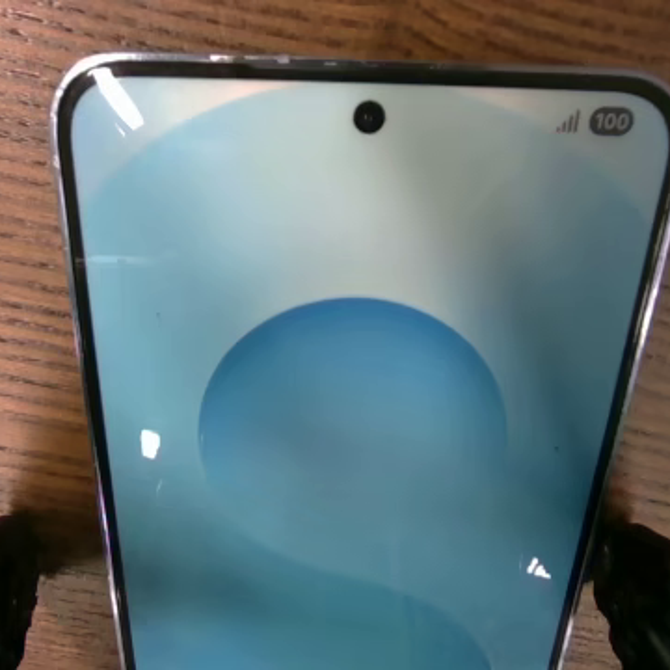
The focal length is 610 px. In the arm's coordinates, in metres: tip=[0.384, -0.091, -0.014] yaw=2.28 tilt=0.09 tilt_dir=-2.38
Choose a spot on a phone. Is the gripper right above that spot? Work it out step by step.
Phone: at (369, 231)
Going straight down, the gripper lands at: (320, 550)
Gap right in the picture ≈ 0.006 m
Gap up in the picture ≈ 0.052 m
Picture right, in the arm's axes = (cos(yaw), sin(yaw)) = (cos(2.28), sin(2.28)) = (-0.651, 0.759)
Picture up, in the arm's axes = (-sin(yaw), cos(yaw)) = (-0.759, -0.651)
Move = gap right × picture right + gap up × picture up = 0.006 × (-0.651, 0.759) + 0.052 × (-0.759, -0.651) = (-0.043, -0.029) m
Goal = tip + move = (0.384, -0.091) + (-0.043, -0.029) = (0.341, -0.120) m
Distance to move = √((-0.043)² + (-0.029)²) = 0.052 m
Lined up (within 0.02 m)? 0.052 ≥ 0.02, so no
